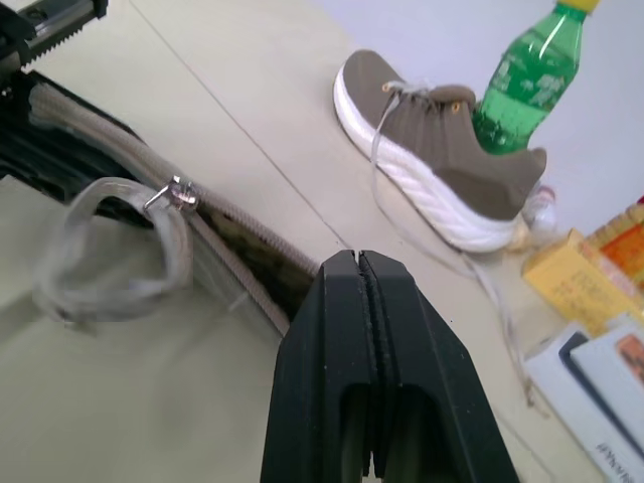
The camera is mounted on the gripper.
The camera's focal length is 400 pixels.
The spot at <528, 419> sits 0.297 meters from the camera.
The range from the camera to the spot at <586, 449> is 0.307 meters.
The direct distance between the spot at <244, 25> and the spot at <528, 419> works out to 0.510 meters.
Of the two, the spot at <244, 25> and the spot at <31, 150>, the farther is the spot at <244, 25>.
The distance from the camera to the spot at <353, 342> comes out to 0.063 meters.
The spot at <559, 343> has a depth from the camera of 0.335 meters.
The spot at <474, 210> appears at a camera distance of 0.374 meters.
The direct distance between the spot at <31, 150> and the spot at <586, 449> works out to 0.400 meters.
